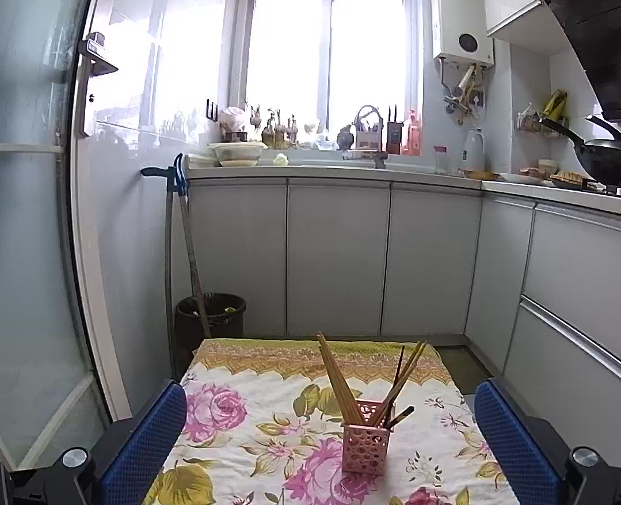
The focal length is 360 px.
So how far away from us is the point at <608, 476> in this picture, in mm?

Estimated at 46 millimetres.

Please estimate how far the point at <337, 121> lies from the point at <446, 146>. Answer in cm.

About 63.6 centimetres.

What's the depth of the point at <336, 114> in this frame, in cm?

195.4 centimetres.

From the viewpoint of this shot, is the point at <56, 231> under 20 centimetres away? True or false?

False.

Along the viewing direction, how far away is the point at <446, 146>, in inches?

The point at <446, 146> sits about 71.7 inches away.

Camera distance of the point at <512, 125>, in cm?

It's about 150.8 centimetres away.

